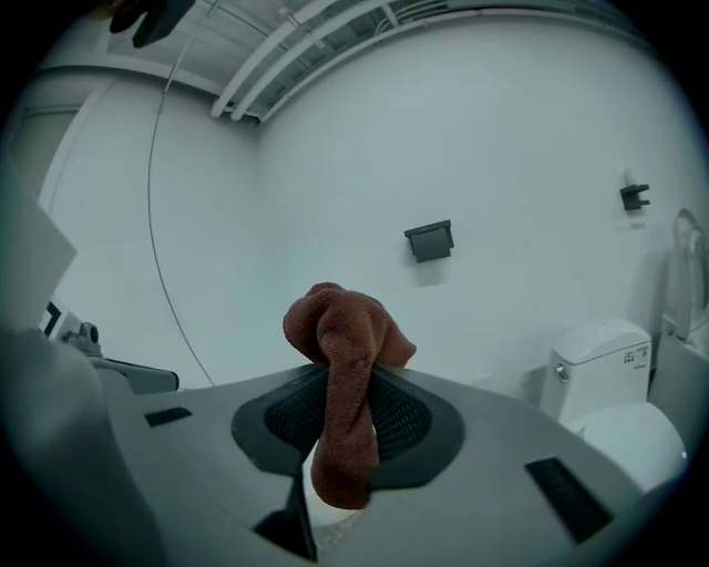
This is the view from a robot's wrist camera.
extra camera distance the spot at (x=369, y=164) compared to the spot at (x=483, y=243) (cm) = 19.7
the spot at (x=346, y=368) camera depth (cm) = 9.1
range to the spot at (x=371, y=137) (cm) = 74.9
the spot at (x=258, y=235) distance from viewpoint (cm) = 121.4
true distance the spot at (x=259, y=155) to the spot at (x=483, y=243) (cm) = 189.6
